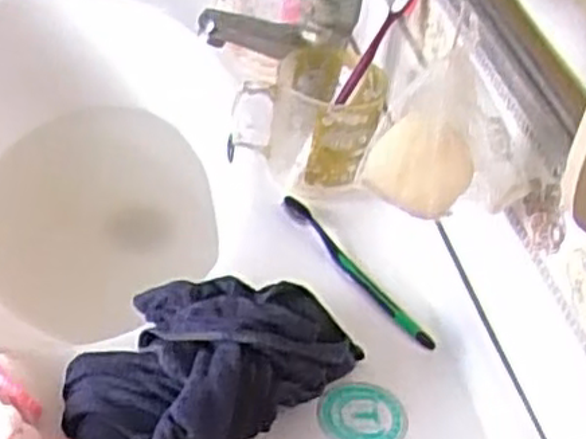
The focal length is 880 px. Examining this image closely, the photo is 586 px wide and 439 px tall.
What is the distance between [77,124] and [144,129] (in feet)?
0.299

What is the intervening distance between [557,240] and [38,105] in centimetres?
66.0

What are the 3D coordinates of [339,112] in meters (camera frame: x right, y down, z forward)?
(0.035, -0.081, 0.660)

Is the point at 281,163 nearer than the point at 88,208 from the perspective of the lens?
Yes

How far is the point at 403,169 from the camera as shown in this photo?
0.520 meters

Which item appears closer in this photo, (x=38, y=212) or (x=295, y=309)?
(x=295, y=309)

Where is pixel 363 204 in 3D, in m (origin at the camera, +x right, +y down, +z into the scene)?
(0.056, -0.012, 0.699)

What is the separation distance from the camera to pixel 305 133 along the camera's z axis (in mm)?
695

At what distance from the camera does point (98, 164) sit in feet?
3.248

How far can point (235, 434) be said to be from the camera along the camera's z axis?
0.502m

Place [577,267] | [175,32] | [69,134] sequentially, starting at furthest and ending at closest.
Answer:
[69,134]
[175,32]
[577,267]

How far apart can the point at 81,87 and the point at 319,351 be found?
562mm

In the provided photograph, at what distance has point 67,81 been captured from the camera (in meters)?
0.962

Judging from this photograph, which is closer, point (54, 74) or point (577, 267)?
point (577, 267)

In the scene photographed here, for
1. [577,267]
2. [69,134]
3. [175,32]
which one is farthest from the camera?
[69,134]

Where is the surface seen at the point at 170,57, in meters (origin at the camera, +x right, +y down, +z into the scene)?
(-0.127, -0.168, 0.907)

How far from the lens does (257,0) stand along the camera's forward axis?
0.851 meters

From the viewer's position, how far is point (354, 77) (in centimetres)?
70.4

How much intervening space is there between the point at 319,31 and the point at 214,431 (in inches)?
14.56

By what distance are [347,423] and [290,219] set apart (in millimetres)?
202

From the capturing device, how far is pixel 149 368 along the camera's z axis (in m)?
0.512

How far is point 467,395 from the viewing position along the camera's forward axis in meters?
0.561

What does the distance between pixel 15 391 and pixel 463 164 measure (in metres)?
0.290
